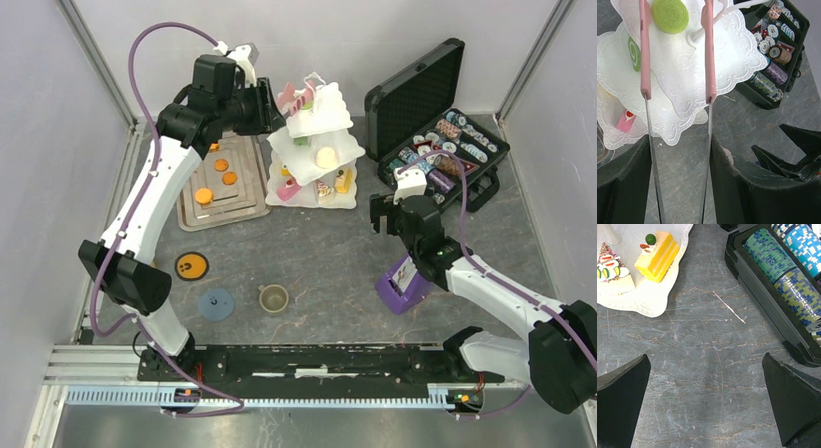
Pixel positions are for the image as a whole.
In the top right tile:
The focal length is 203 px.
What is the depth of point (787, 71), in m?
0.574
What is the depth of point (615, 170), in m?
0.083
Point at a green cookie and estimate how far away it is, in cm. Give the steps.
Location: (670, 15)
Edge pixels: (652, 17), (689, 17)
Span in the image = 689 - 652 = 37 px
Physical span ≈ 4.2 cm
Distance from the camera = focal length * physical span / span in the image = 203 * 4.2 / 37 = 23.0 cm
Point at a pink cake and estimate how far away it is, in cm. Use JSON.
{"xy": [626, 120], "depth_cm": 40.7}
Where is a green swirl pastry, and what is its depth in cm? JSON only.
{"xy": [634, 53], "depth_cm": 31.9}
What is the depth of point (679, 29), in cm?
22.8
